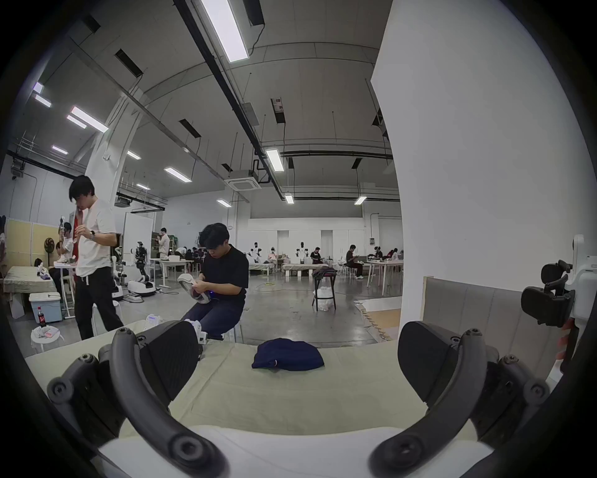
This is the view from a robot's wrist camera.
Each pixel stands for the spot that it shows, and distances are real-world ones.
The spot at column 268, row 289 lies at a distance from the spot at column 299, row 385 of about 441.3 cm.
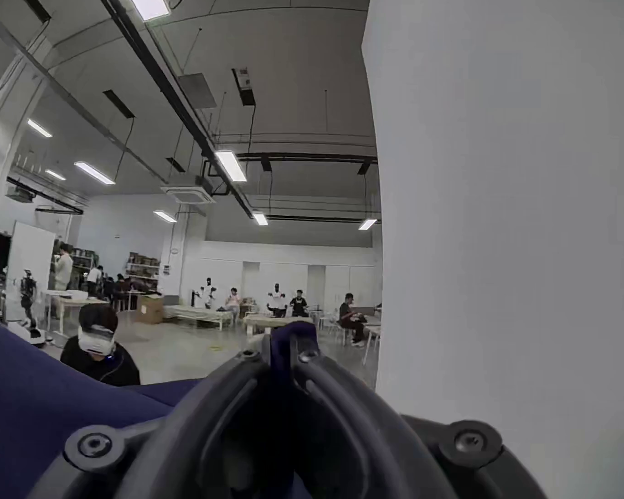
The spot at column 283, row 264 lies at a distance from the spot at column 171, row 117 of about 577.1 cm.
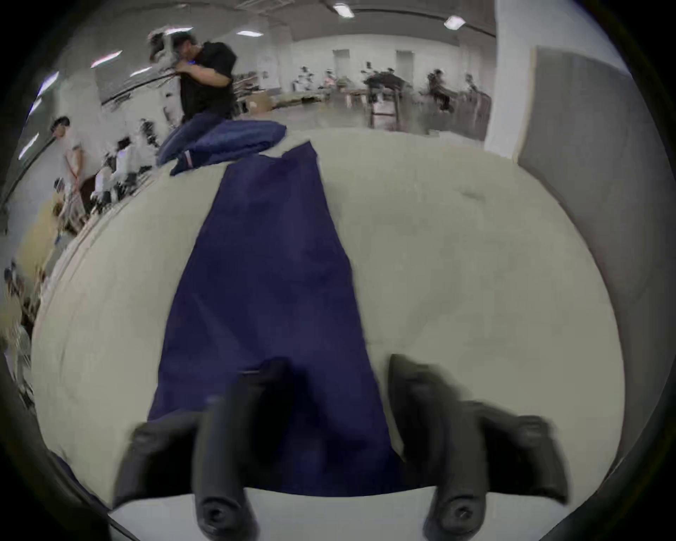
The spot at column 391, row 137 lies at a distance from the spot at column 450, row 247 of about 34.9 cm.
